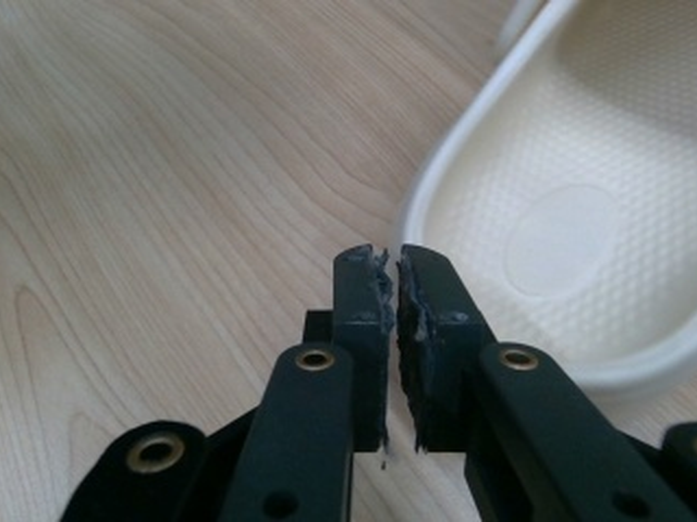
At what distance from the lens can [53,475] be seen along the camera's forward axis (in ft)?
0.469

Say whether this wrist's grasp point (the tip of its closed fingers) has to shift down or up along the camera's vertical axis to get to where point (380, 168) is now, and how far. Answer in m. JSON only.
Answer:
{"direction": "up", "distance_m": 0.043}

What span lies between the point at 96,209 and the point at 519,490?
0.616 feet

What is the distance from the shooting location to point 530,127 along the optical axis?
194 millimetres

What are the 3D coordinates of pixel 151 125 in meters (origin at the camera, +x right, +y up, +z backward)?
(-0.089, 0.062, -0.214)

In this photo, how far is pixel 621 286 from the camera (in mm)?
155

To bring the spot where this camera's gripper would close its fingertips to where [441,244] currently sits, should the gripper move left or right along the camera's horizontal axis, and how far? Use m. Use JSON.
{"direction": "right", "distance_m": 0.024}

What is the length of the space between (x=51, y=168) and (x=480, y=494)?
215mm

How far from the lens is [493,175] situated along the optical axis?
0.183 m

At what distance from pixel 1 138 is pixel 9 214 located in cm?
4.9

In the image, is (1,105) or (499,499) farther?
(1,105)

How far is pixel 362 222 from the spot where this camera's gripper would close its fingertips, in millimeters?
68

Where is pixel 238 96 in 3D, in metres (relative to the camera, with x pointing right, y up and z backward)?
(-0.051, 0.076, -0.218)

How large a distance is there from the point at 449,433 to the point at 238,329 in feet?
0.323

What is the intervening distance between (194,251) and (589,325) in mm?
139

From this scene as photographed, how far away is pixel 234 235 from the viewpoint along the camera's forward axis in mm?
180

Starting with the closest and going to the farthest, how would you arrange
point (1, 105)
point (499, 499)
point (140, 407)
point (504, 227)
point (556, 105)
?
point (499, 499), point (140, 407), point (504, 227), point (556, 105), point (1, 105)

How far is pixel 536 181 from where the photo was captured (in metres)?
0.180

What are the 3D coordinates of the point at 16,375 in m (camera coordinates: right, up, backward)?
(-0.113, -0.039, -0.160)

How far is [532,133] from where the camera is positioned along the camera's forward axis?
0.192 meters

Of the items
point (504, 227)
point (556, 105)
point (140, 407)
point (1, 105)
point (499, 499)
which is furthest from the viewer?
point (1, 105)

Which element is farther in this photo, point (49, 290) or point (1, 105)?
point (1, 105)

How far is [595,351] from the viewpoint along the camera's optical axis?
0.466ft

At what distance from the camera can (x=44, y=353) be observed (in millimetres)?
163

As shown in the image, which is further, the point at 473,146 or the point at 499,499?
the point at 473,146

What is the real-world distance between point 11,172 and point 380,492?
0.665 ft

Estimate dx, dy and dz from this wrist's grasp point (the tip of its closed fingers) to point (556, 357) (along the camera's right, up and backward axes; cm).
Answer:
(5.3, -2.3, -2.9)
